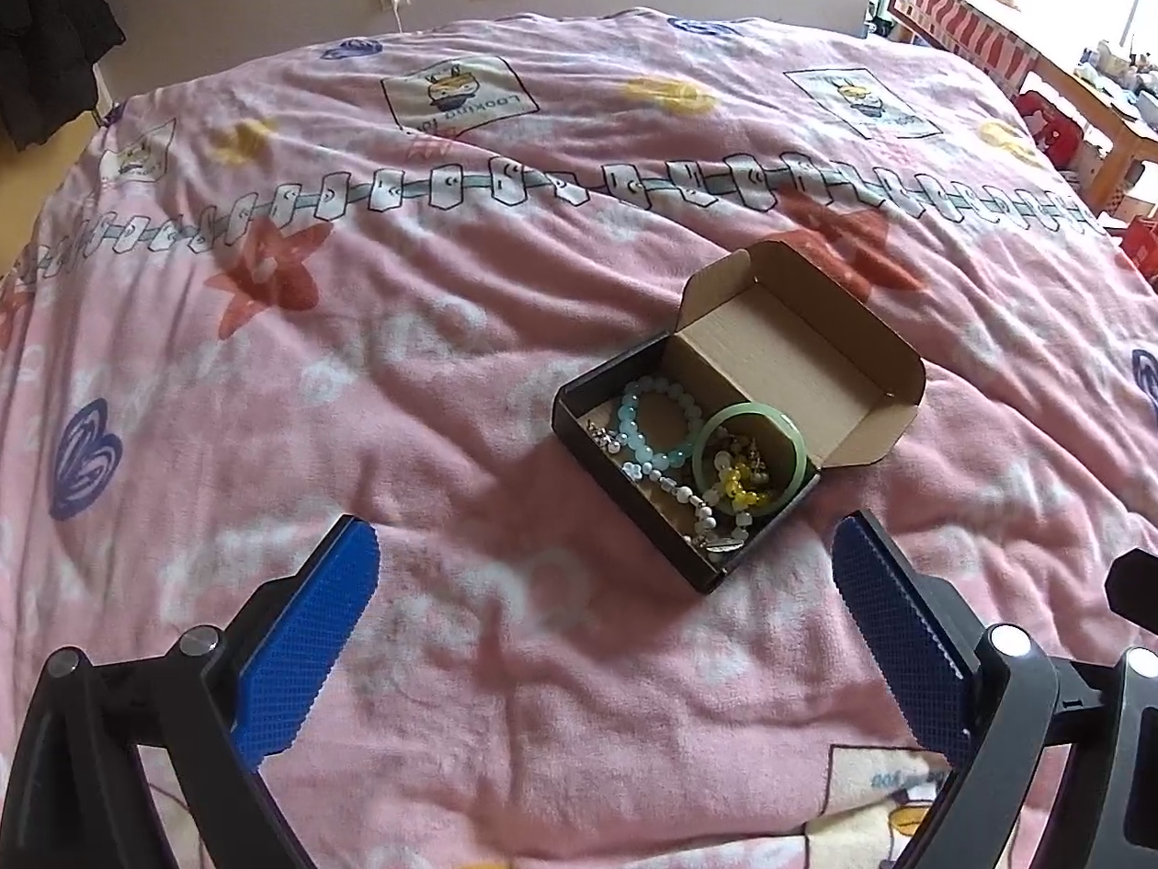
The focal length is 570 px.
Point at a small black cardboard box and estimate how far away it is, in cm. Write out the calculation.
Pixel: (766, 329)
Edge pixels: (675, 322), (814, 485)
Span in pixels = √((814 − 675)² + (485 − 322)²) = 214 px
Real span ≈ 14.8 cm
Distance from the camera = focal length × real span / span in pixels = 570 × 14.8 / 214 = 39.4 cm
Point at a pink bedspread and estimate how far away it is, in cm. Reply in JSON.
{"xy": [317, 283], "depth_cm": 45.1}
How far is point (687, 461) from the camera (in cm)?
37.1
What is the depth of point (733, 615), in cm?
30.9
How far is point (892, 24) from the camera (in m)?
1.652
